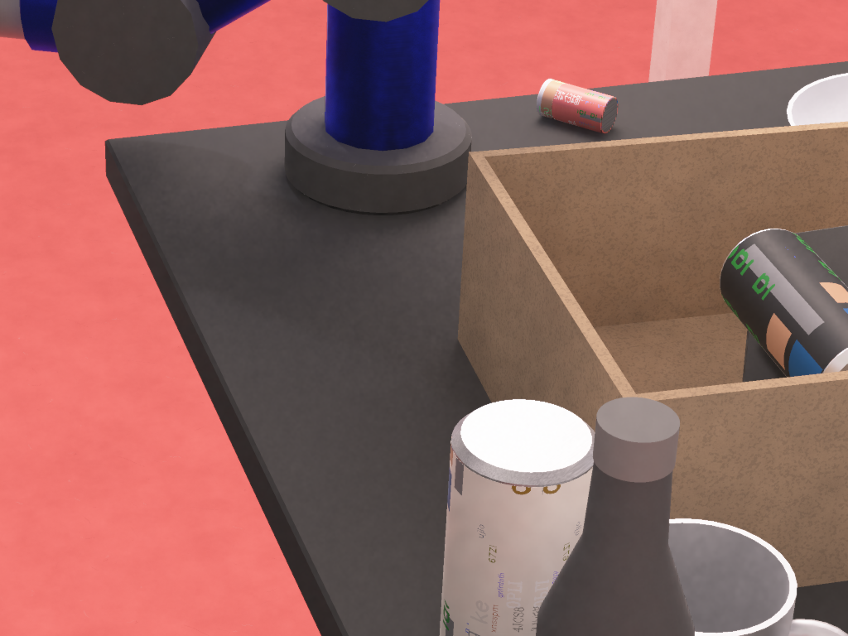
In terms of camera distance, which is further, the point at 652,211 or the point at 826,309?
the point at 652,211

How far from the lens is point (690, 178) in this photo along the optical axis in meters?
1.280

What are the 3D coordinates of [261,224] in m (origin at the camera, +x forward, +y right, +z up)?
(1.411, -0.102, 0.058)

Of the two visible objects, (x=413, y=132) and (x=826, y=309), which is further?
(x=413, y=132)

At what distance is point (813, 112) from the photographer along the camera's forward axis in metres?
1.532

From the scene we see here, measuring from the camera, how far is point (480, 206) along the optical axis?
48.38 inches

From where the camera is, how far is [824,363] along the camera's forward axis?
1094 mm

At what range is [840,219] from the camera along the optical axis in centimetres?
132.3

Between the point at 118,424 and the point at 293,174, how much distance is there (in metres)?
1.214

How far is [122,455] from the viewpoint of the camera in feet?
8.382

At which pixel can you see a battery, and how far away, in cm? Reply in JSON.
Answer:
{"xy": [577, 106], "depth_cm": 153.7}

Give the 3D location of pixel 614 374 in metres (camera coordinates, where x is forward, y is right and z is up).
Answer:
(1.048, 0.088, -0.026)

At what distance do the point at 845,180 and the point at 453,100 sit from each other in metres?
2.122

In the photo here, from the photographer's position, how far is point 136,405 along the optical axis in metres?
2.646

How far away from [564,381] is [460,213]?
34.0 cm

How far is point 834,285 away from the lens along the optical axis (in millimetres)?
1143

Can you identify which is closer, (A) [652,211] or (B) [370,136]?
(A) [652,211]

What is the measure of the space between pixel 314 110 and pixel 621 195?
28.1 centimetres
